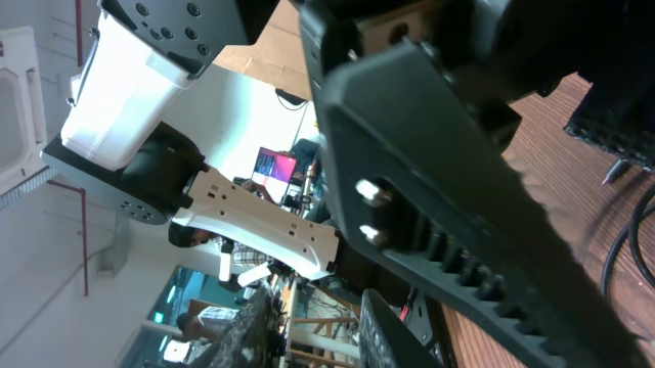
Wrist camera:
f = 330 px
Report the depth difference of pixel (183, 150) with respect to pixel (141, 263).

-4013 millimetres.

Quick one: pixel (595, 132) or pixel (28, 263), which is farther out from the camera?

Pixel (28, 263).

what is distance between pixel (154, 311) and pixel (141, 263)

698 millimetres.

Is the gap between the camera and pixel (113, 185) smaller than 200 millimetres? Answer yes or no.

No.

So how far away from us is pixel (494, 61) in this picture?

87 millimetres.

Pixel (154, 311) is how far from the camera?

4035 millimetres.

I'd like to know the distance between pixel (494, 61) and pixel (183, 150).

341 millimetres.

